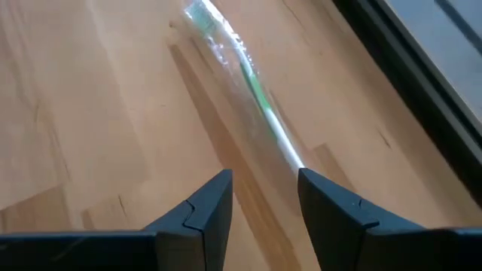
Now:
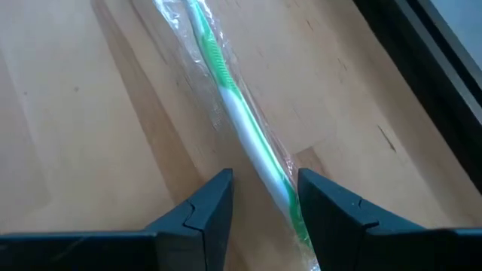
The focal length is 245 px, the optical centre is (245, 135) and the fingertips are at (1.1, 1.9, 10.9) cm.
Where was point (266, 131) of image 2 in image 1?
[290, 131]
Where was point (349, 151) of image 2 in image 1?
[353, 147]
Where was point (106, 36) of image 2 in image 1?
[181, 72]
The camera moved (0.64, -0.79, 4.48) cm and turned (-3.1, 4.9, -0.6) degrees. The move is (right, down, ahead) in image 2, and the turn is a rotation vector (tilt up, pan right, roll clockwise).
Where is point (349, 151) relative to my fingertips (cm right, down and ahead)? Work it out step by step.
In image 1: (353, 147)
Lens distortion: small
With the camera's turn undone = (353, 147) rotated by (3.1, -4.9, 0.6) degrees = (329, 135)
Parallax in x = 329 - 349 = -20 px
Pixels from centre = 329 - 245 = 84 px
Depth = (focal length * move right - pixels from centre * move ahead) / parallax = (245 * 0.64 - 84 * 4.48) / (-20) = (156.8 - 376.32) / (-20) = -219.52 / (-20) = 11.0 cm
Right of the camera = (x - centre x) * depth / focal length = (349 - 245) * 11.0 / 245 = 4.7 cm
Down from the camera = (y - centre y) * depth / focal length = (151 - 135) * 11.0 / 245 = 0.7 cm
From the fingertips = (right, down, depth) - fingertips = (4.7, 0.7, 11.0) - (1.1, 1.9, 10.9) = (3.6, -1.2, 0.1) cm
Would the fingertips close on that exact spot? maybe
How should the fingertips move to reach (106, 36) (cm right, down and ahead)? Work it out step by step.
In image 1: (181, 72)
Lens distortion: small
With the camera's turn undone = (181, 72) rotated by (3.1, -4.9, 0.6) degrees = (158, 55)
Parallax in x = 158 - 106 = 52 px
Pixels from centre = 158 - 245 = -87 px
Depth = (focal length * move right - pixels from centre * move ahead) / parallax = (245 * 0.64 - (-87) * 4.48) / 52 = (156.8 - (-389.76)) / 52 = 546.56 / 52 = 10.5 cm
Right of the camera ≈ -6.1 cm
Down from the camera ≈ -4.3 cm
From the fingertips = (right, down, depth) - fingertips = (-6.1, -4.3, 10.5) - (1.1, 1.9, 10.9) = (-7.2, -6.2, -0.4) cm
Would the fingertips close on that exact spot? no
